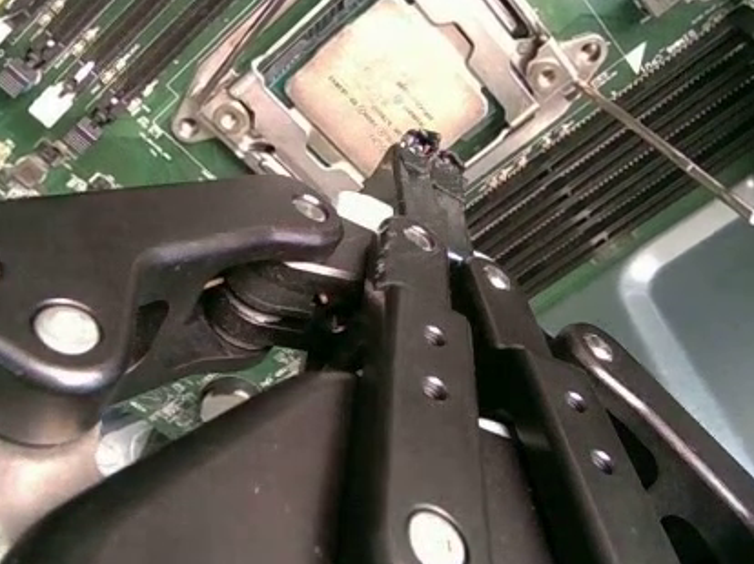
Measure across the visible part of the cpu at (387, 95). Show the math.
Physical size ≈ 4.0 cm
Endpoints: (334, 143), (450, 40)
Apparent size = √((450 - 334)² + (143 - 40)²) = 155 px
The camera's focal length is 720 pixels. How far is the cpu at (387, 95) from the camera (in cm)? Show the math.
Depth = focal length · physical size / apparent size = 720 · 4.0 / 155 = 18.6 cm
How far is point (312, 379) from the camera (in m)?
0.087
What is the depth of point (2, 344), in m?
0.064
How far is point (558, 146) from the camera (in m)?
0.202
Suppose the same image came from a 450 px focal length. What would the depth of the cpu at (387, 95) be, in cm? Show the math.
Depth = focal length · physical size / apparent size = 450 · 4.0 / 155 = 11.6 cm
